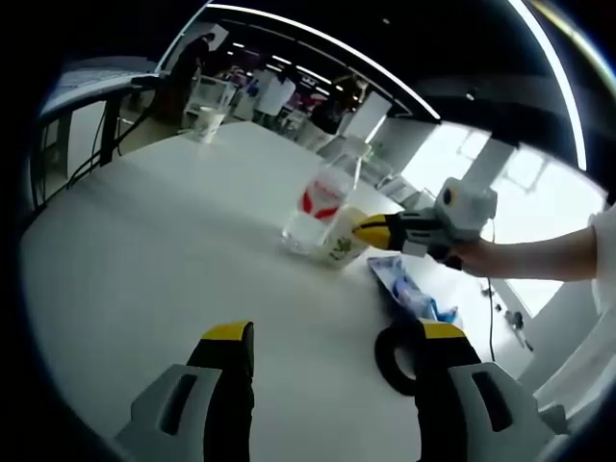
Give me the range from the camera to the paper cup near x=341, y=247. The range from the camera to the paper cup near x=341, y=247 is 29.3 centimeters.
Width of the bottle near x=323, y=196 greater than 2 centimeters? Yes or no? yes
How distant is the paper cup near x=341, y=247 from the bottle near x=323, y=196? The distance from the bottle near x=323, y=196 to the paper cup near x=341, y=247 is 8.4 centimeters.
